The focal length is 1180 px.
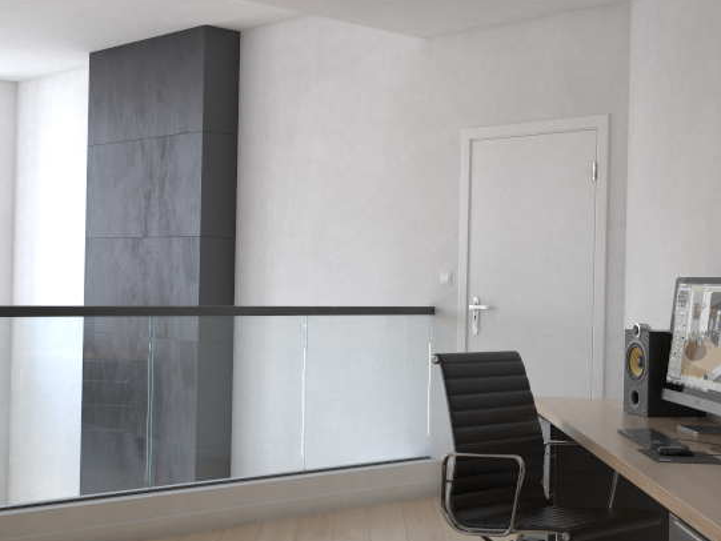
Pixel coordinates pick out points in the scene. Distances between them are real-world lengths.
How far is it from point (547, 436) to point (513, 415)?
443 millimetres

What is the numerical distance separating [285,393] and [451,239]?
1.44 m

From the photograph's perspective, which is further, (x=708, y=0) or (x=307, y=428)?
(x=307, y=428)

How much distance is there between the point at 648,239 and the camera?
570 centimetres

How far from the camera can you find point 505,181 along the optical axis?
22.0ft

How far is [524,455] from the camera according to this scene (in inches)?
173

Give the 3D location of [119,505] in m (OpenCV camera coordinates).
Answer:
(-1.12, 1.09, 5.40)

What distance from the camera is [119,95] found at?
8.91m

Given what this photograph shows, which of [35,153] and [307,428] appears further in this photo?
[35,153]

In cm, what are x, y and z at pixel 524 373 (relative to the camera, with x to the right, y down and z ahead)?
(61, 39, 450)

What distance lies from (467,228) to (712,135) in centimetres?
230

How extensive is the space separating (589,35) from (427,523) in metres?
2.68

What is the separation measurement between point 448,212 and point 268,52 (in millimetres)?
2015

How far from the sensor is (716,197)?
4.65 m

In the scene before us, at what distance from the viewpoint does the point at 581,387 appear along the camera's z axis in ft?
20.7

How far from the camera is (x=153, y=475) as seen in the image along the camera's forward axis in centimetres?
565

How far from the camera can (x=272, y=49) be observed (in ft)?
26.7

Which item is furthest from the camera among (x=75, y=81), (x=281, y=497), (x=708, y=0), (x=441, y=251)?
(x=75, y=81)

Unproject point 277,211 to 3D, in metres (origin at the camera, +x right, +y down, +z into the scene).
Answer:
(-0.57, -0.41, 8.06)

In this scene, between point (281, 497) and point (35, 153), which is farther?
point (35, 153)

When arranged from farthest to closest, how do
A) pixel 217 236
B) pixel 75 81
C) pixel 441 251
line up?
pixel 75 81 → pixel 217 236 → pixel 441 251

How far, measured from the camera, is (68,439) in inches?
209

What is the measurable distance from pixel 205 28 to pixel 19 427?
389cm
